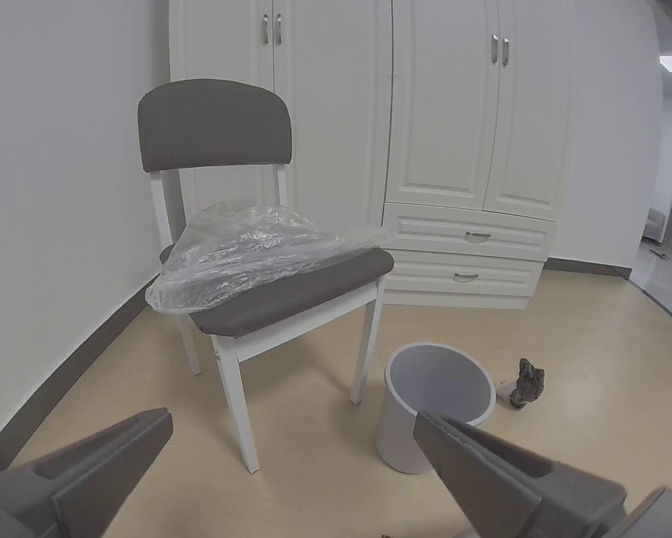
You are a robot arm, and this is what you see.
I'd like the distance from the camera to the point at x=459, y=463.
about 6.5 cm
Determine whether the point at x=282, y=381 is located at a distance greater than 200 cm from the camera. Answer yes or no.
no
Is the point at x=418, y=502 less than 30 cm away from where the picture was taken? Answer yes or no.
no
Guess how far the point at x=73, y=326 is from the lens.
about 60.0 cm
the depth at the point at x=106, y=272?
about 76.6 cm
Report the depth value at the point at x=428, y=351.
about 60.2 cm
